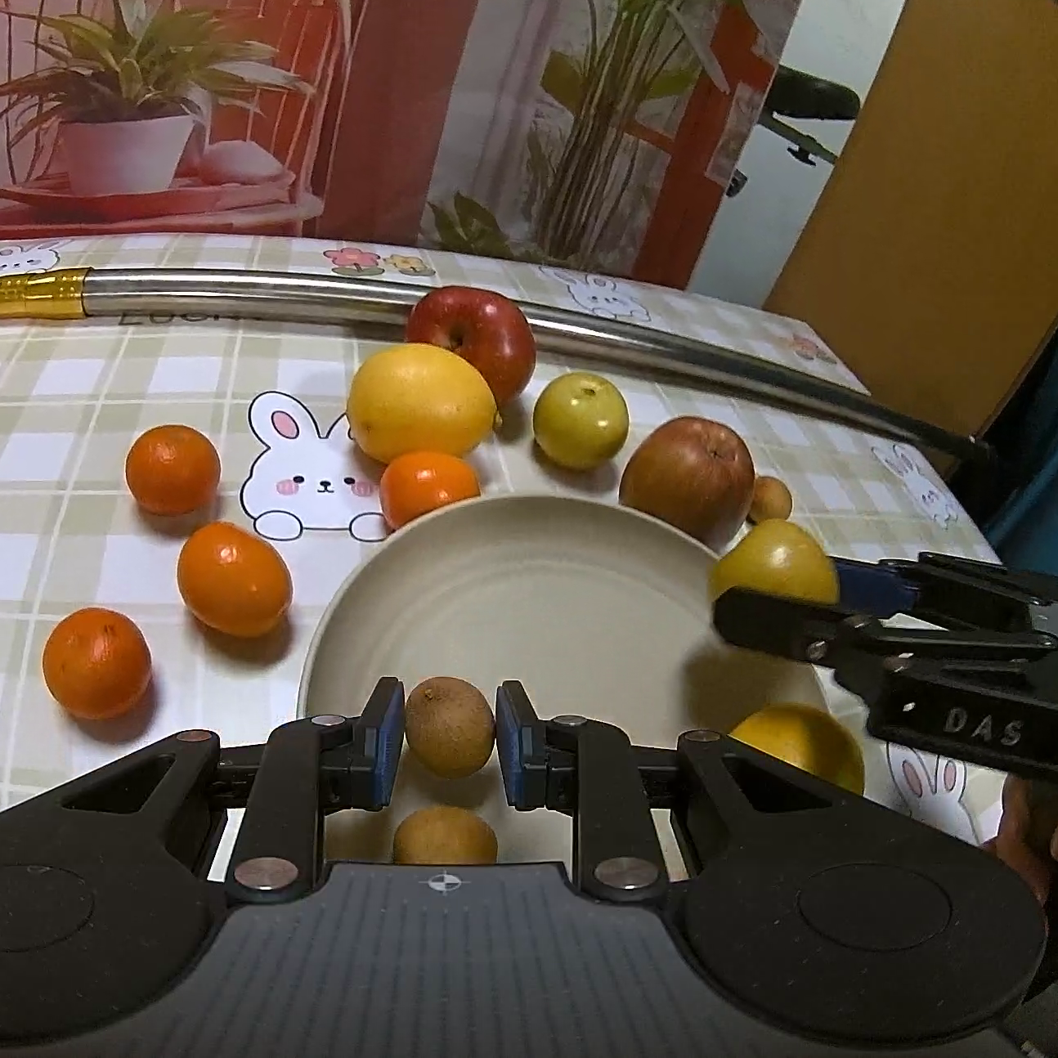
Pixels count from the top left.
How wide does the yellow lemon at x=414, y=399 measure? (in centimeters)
Around 6.0 cm

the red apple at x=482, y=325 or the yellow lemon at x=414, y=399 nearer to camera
The yellow lemon

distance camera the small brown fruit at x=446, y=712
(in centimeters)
Around 14.3 cm

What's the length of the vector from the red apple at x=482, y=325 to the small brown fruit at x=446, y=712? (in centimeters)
Around 19.3 cm

